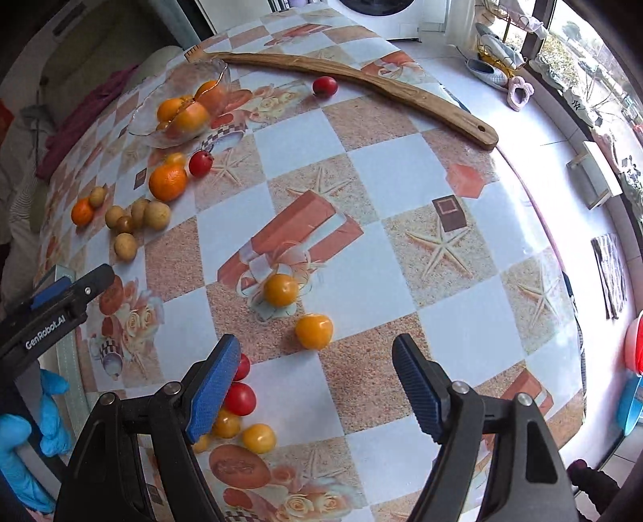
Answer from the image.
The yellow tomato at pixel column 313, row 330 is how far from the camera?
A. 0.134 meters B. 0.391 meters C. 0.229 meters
A
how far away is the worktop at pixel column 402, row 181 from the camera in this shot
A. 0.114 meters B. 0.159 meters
B
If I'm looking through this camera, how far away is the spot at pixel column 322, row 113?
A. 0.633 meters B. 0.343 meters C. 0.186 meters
C
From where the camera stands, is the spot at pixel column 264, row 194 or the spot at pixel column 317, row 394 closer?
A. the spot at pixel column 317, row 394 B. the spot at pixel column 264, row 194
A
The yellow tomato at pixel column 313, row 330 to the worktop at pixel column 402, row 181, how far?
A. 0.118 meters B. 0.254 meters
A
